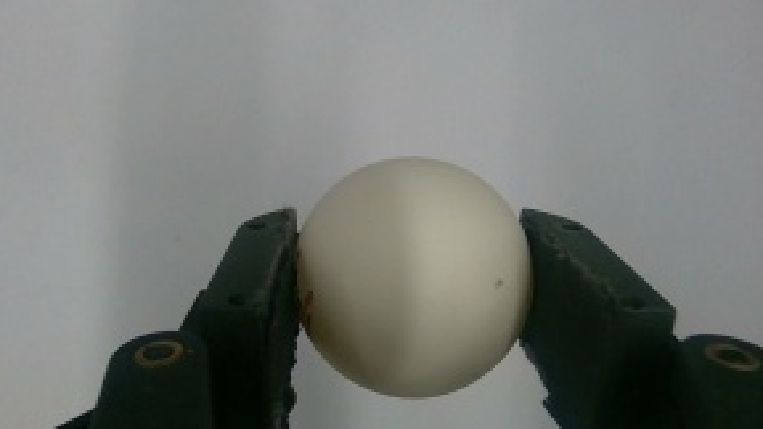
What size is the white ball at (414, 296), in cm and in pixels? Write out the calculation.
True size ≈ 3.5 cm
Edge pixels: (414, 160), (414, 395)
Apparent size = 395 − 160 = 235 px
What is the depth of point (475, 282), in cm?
7.6
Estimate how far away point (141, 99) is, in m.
0.28
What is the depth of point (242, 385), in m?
0.07
